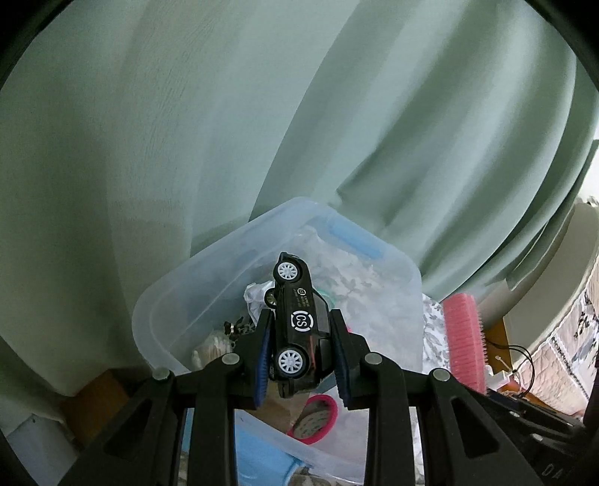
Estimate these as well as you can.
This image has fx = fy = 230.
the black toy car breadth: 0.025 meters
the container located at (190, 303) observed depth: 0.172 meters
